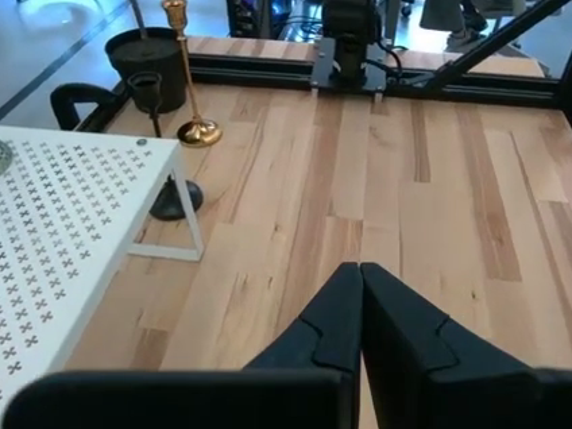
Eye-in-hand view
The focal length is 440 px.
1. From the camera, how far is the surface at [46, 269]?
0.311m
2. The surface at [568, 65] is further than the surface at [375, 275] by how much?
0.598m
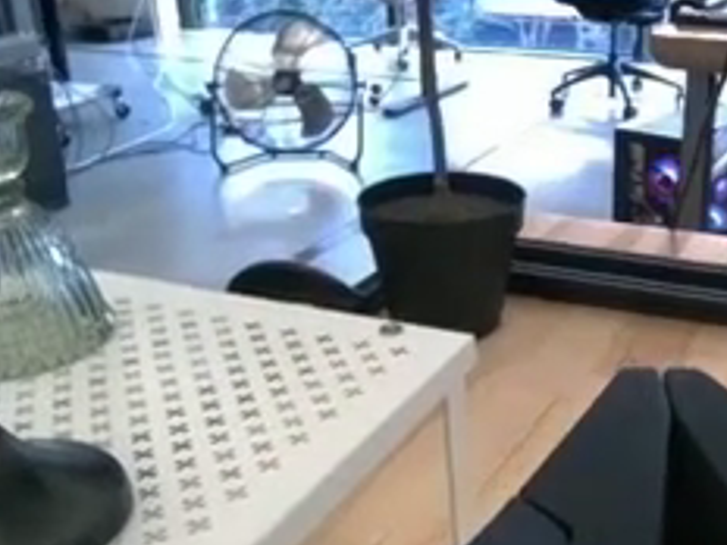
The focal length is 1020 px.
3. From the camera, how far is the surface at [318, 283]?
0.789m
